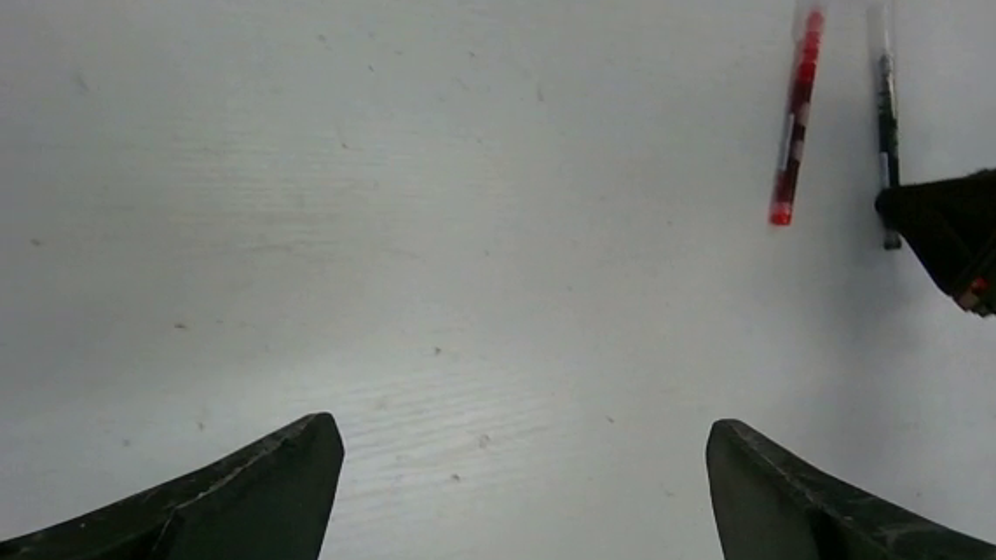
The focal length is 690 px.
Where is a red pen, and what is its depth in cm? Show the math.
Position in the image: (808, 51)
Edges: (779, 223), (815, 7)
Span in pixels = sqrt((815 - 779)**2 + (223 - 7)**2) = 219 px
True span ~ 11.7 cm
Depth = focal length * true span / span in pixels = 690 * 11.7 / 219 = 36.9 cm
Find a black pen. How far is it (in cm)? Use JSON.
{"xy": [881, 53], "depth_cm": 39.5}
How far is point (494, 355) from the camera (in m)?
0.296
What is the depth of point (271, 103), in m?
0.242
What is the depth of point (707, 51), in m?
0.334
